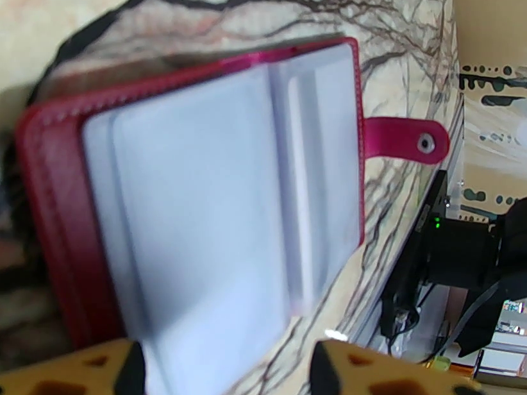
Is the card holder at column 202, row 190 beyond where the jaws end up after a 1 cm advance along their pointing direction?
(a) No (b) Yes
(b) Yes
Does the ray from the fingers go within 1 cm of the card holder at column 202, row 190?
(a) Yes (b) No
(b) No
